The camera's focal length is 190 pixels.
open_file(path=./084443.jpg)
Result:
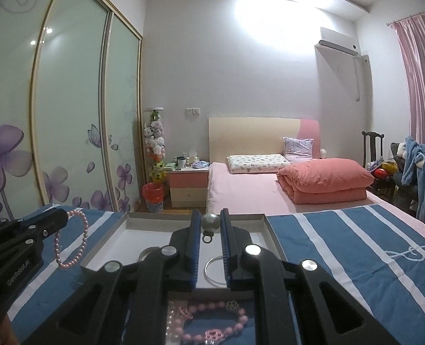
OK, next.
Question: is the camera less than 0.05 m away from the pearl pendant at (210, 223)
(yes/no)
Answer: no

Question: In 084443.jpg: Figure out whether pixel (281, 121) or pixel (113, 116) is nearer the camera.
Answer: pixel (113, 116)

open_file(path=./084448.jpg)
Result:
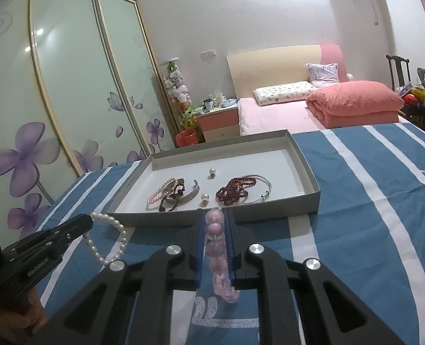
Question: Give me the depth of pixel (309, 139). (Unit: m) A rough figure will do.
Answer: 0.4 m

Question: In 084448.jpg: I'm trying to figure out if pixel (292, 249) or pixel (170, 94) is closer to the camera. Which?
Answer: pixel (292, 249)

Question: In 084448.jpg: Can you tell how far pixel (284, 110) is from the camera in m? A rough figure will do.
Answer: 1.5 m

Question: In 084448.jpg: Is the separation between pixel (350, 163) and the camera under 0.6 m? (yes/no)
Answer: yes

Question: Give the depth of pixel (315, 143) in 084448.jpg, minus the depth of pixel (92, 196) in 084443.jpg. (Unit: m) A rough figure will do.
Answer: -0.9 m

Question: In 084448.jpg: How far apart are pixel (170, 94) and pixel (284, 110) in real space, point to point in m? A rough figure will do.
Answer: 1.3 m

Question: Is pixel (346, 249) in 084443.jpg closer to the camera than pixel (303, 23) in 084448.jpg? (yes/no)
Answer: yes

